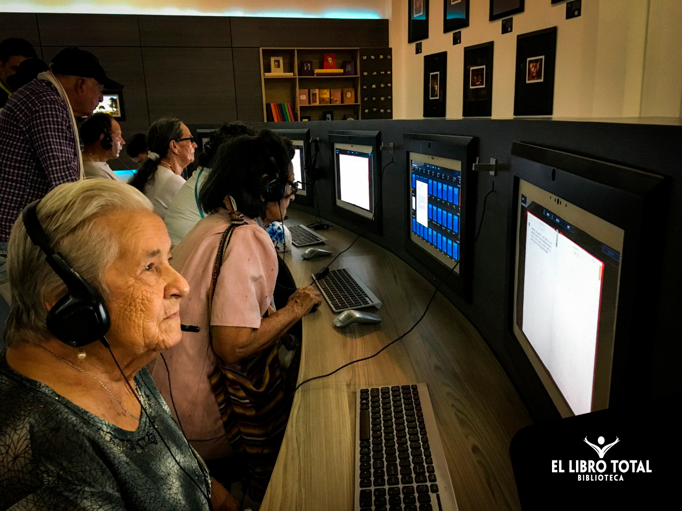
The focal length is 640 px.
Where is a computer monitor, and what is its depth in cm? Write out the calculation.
Position in the image: (582, 274)
Opposite edges: (576, 156), (589, 411)
Size in the image = √((589 − 576)² + (411 − 156)²) = 255 px
Real size ≈ 34.5 cm
Depth = focal length × real size / size in the image = 640 × 34.5 / 255 = 86.6 cm
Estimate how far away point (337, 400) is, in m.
1.264
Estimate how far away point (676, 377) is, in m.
0.734
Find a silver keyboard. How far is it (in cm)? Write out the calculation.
Position in the image: (346, 291)
Opposite edges: (312, 276), (381, 304)
Size in the image = √((381 − 312)² + (304 − 276)²) = 74 px
Real size ≈ 21.6 cm
Depth = focal length × real size / size in the image = 640 × 21.6 / 74 = 186.8 cm
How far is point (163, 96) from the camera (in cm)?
488.8
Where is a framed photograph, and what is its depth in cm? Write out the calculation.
Position in the image: (535, 73)
Opposite edges: (531, 114), (538, 30)
Size in the image = √((538 − 531)² + (114 − 30)²) = 84 px
Real size ≈ 44.6 cm
Depth = focal length × real size / size in the image = 640 × 44.6 / 84 = 339.8 cm
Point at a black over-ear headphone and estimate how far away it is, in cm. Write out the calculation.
Position in the image: (78, 298)
Opposite edges: (27, 206), (92, 341)
Size in the image = √((92 − 27)² + (341 − 206)²) = 150 px
Real size ≈ 20.4 cm
Depth = focal length × real size / size in the image = 640 × 20.4 / 150 = 87.0 cm
